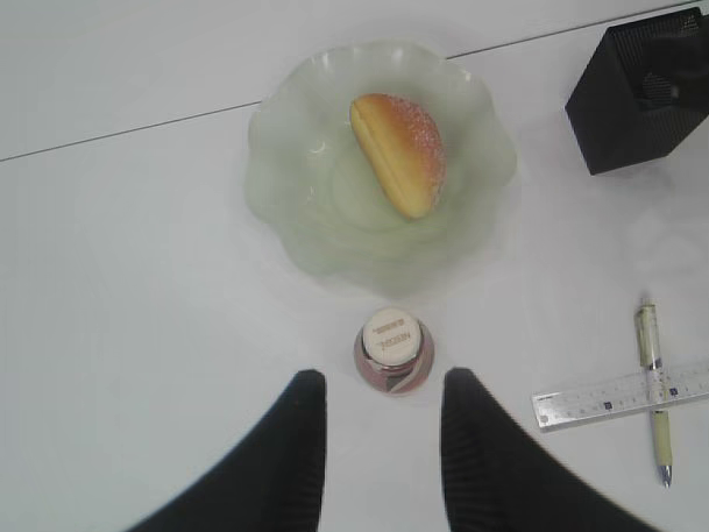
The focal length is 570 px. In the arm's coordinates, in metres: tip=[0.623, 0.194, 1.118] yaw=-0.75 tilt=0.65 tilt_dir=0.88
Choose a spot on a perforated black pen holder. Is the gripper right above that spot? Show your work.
Perforated black pen holder: at (622, 130)
Where the gripper would land: (396, 420)
Offset right in the picture ~ 0.170 m
Offset up in the picture ~ 0.211 m
Picture right, in the arm's axes = (cos(yaw), sin(yaw)) = (cos(-0.75), sin(-0.75)) = (0.732, -0.682)
Picture up, in the arm's axes = (-sin(yaw), cos(yaw)) = (0.682, 0.732)
Move = offset right * picture right + offset up * picture up = 0.170 * (0.732, -0.682) + 0.211 * (0.682, 0.732) = (0.268, 0.039) m
New position = tip + move = (0.623, 0.194) + (0.268, 0.039) = (0.891, 0.233) m
Distance to move = sqrt(0.268**2 + 0.039**2) = 0.271 m
Lined up (within 0.02 m)? 0.271 >= 0.02, so no
